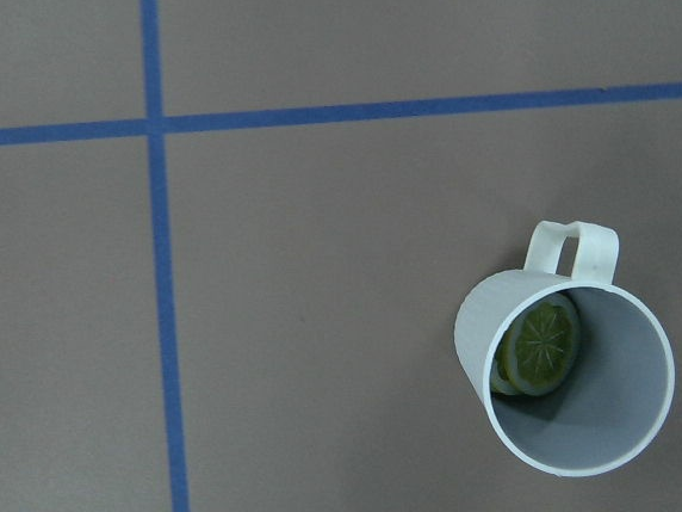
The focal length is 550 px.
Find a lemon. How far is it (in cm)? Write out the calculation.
Location: (541, 344)
Opposite edges: (514, 388), (570, 301)
Span in pixels = √((570 − 514)² + (388 − 301)²) = 103 px
Real span ≈ 5.8 cm
Depth = focal length × real span / span in pixels = 550 × 5.8 / 103 = 31.0 cm
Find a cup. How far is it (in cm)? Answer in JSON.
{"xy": [584, 429], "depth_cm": 27.4}
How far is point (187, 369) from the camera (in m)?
0.323
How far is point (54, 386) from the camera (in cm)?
32.1
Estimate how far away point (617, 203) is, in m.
0.331
